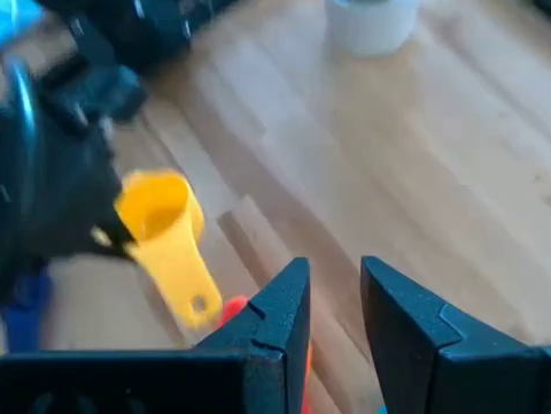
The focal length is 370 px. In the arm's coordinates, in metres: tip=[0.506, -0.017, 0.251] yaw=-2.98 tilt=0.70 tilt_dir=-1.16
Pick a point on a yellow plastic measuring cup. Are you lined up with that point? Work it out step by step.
Yellow plastic measuring cup: at (156, 206)
Going straight down, the gripper lands at: (371, 311)
Offset right in the picture ≈ -0.176 m
Offset up in the picture ≈ 0.084 m
Picture right, in the arm's axes = (cos(yaw), sin(yaw)) = (cos(-2.98), sin(-2.98)) = (-0.987, -0.161)
Picture up, in the arm's axes = (-sin(yaw), cos(yaw)) = (0.161, -0.987)
Move = offset right · picture right + offset up · picture up = -0.176 · (-0.987, -0.161) + 0.084 · (0.161, -0.987) = (0.187, -0.055) m
Goal = tip + move = (0.506, -0.017) + (0.187, -0.055) = (0.693, -0.072) m
Length of the move = √(0.187² + (-0.055)²) = 0.195 m
Lined up (within 0.02 m)? 0.195 ≥ 0.02, so no
